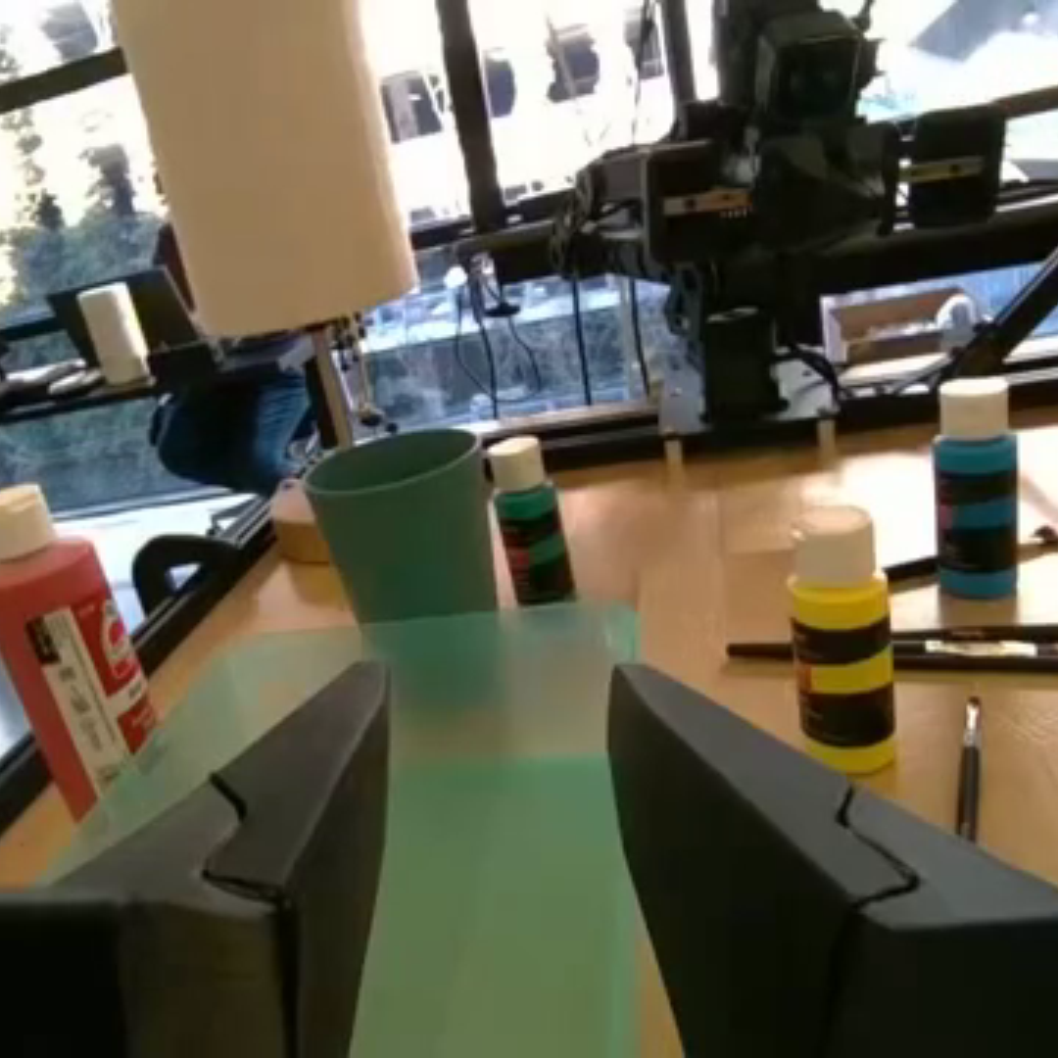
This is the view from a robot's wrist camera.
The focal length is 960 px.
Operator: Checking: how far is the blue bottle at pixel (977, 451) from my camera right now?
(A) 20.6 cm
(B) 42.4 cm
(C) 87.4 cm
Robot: (B) 42.4 cm
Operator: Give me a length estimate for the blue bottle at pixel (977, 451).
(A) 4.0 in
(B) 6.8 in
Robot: (A) 4.0 in
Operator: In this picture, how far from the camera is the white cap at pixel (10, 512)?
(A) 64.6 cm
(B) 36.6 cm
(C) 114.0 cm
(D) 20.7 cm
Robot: (B) 36.6 cm
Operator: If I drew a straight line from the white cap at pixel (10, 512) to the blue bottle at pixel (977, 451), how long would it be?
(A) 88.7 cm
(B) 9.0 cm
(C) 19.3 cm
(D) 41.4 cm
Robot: (D) 41.4 cm
